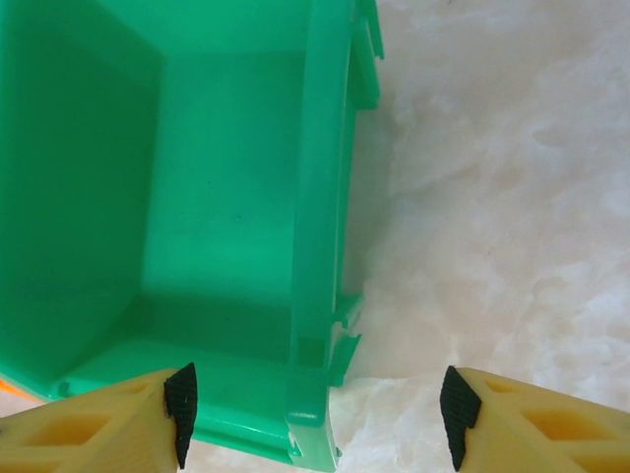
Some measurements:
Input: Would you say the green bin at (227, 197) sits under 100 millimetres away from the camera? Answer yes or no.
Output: no
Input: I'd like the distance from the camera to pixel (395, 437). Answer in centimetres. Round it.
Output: 16
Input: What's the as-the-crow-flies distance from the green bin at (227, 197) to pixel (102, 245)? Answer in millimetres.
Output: 58
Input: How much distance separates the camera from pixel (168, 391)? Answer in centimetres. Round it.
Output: 8
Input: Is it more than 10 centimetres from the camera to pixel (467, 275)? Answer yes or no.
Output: yes
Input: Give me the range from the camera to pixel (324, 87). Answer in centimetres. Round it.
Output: 9
